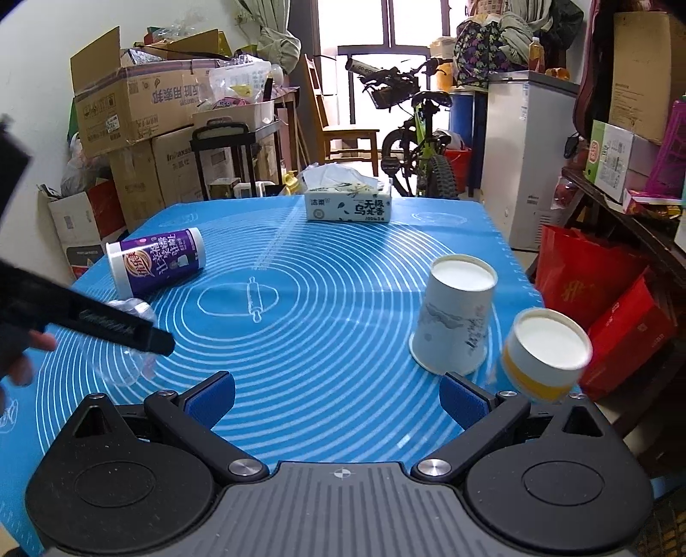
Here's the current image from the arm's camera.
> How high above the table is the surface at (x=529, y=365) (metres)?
0.080 meters.
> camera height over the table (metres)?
0.200 meters.
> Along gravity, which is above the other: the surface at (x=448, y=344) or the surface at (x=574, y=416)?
The surface at (x=574, y=416).
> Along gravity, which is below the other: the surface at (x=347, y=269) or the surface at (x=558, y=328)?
The surface at (x=347, y=269).
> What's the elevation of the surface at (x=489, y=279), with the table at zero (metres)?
0.079 meters.
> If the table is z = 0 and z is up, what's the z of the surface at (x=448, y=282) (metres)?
0.079 meters.
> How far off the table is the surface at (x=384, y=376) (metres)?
0.000 meters.
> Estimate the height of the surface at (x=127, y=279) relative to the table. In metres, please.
0.043 meters.
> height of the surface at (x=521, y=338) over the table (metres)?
0.086 meters.
